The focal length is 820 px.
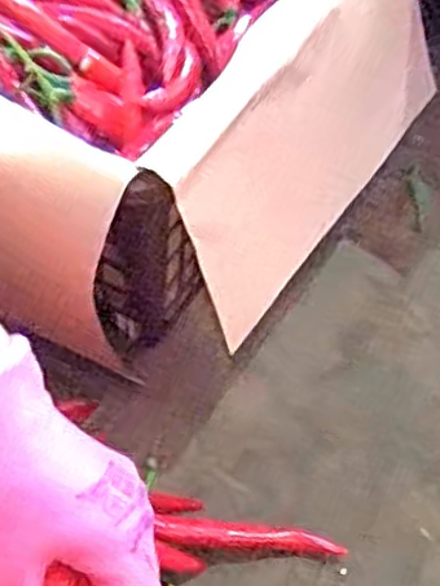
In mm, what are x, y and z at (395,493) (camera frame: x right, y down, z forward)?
(122, 139, 553)

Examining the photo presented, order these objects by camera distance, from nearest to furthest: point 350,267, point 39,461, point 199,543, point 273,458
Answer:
point 39,461, point 199,543, point 273,458, point 350,267

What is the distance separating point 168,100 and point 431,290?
10.63 inches

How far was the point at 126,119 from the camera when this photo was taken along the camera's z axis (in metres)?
0.515

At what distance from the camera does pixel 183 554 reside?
1.661ft

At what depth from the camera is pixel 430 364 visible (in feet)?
2.006

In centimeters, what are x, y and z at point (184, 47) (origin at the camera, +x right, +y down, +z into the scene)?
(-2.1, -15.7, 54.9)

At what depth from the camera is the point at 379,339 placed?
2.060ft

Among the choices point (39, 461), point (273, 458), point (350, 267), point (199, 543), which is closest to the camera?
point (39, 461)

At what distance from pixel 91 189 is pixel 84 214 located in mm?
15

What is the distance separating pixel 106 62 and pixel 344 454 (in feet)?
1.000

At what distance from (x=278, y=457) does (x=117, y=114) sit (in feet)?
0.821

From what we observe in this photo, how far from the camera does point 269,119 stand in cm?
49.5

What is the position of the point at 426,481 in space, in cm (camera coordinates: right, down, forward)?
(14.4, 13.2, 55.7)

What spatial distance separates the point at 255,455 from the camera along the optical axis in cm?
56.7

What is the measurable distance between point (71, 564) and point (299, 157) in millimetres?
284

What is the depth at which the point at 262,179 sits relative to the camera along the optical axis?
0.499m

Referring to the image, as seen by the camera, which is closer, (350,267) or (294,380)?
(294,380)

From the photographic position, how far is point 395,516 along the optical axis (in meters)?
0.543

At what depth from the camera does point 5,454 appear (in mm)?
363

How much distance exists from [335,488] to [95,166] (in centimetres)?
27.4

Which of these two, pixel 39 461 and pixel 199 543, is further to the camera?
pixel 199 543

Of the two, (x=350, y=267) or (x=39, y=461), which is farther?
(x=350, y=267)
